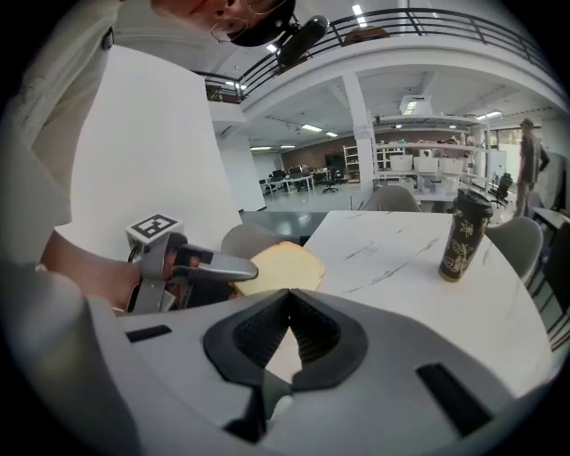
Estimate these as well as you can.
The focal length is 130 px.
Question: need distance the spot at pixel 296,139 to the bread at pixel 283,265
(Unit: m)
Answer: 6.17 metres

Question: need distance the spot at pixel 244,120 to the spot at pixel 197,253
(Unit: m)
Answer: 3.68 metres

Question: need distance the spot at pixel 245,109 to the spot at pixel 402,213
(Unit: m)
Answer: 3.70 metres

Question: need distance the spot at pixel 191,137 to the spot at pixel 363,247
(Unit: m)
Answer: 1.22 metres

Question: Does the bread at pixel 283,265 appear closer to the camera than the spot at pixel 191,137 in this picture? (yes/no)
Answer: yes

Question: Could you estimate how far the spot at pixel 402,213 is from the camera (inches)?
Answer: 20 inches

